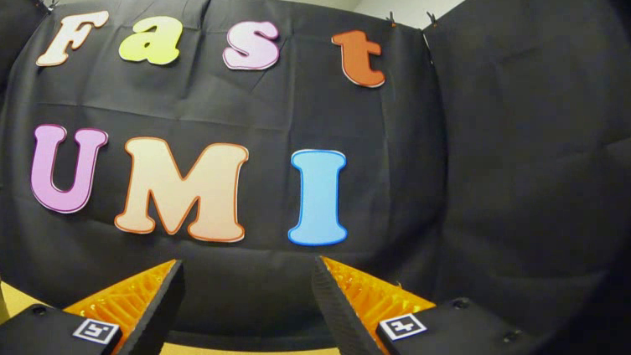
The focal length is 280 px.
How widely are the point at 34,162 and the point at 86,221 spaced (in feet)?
1.035

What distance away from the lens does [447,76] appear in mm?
918

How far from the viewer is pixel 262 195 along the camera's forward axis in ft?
2.410

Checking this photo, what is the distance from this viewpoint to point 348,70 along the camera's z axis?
891 millimetres

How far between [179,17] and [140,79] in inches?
13.77

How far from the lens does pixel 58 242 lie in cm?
52.0

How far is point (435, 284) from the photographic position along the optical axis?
85.8cm

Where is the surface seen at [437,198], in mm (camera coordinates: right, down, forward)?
(429, 83, 895)

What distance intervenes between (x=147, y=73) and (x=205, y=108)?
25.8cm

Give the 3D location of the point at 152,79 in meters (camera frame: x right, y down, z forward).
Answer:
(-0.491, -0.352, 0.702)

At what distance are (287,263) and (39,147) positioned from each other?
888 millimetres

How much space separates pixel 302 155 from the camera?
0.789m

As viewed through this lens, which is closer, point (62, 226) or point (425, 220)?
point (62, 226)

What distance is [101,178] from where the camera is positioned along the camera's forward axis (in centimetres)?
60.3

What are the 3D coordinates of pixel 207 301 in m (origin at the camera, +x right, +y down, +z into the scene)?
(-0.266, 0.389, 0.635)

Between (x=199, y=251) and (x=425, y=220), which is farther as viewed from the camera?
(x=425, y=220)

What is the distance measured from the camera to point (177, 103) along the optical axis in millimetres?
713

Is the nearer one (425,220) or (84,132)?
(84,132)

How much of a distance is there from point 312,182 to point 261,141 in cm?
19.2

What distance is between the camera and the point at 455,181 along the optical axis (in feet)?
2.887

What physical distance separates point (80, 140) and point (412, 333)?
2.987 ft
